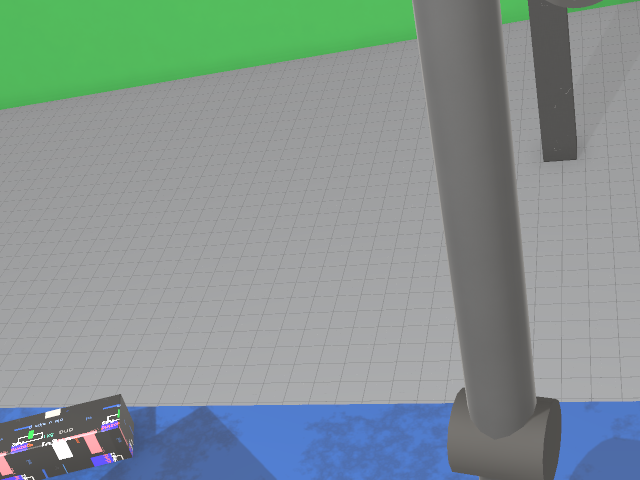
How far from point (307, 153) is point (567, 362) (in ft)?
3.678

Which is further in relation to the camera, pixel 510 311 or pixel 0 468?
pixel 0 468

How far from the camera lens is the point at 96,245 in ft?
8.946

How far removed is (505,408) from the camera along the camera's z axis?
657mm

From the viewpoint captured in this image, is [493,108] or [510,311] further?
[510,311]

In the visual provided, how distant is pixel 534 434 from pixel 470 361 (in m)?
0.068

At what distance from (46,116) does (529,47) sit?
1.597 meters

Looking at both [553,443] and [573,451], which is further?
[573,451]

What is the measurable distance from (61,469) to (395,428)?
30.4 cm

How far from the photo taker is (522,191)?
2.519m

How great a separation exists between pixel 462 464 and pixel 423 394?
1.357m

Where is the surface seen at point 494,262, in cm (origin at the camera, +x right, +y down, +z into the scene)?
(10.2, 1.3, 60.0)

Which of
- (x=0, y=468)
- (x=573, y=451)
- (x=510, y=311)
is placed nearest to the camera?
(x=510, y=311)

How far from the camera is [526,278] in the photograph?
225.0 centimetres

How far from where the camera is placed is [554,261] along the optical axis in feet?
7.472

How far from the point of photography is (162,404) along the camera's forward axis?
7.109ft

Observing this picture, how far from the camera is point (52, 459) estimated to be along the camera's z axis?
91.8 centimetres

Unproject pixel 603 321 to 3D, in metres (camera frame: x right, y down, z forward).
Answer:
(0.578, 0.166, 2.091)

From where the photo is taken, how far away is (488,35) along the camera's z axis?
0.532 metres

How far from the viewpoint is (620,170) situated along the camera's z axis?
2504mm

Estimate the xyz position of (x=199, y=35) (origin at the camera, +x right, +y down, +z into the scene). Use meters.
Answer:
(-0.395, -0.670, 3.363)

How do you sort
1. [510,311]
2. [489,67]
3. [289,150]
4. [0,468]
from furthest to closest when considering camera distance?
[289,150], [0,468], [510,311], [489,67]

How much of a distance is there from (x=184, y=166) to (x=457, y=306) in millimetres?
2401
